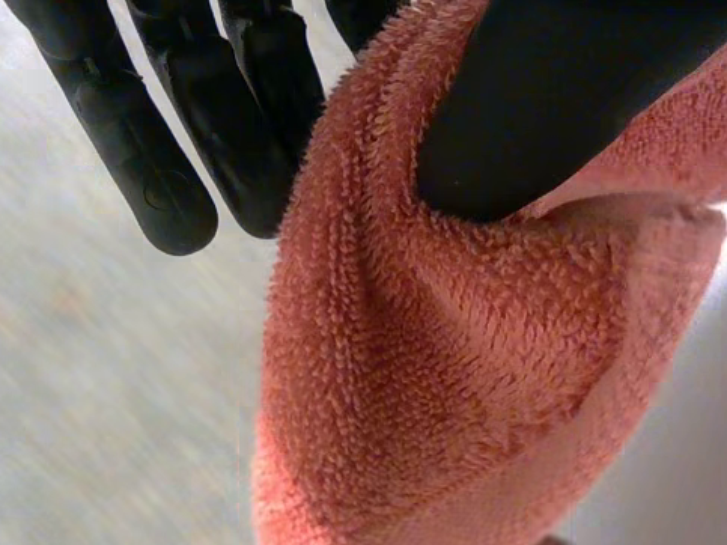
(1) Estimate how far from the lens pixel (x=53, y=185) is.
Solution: ~21.7 inches
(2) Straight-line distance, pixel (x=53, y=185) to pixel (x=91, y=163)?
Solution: ~1.6 inches
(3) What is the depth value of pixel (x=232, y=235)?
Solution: ~23.0 inches
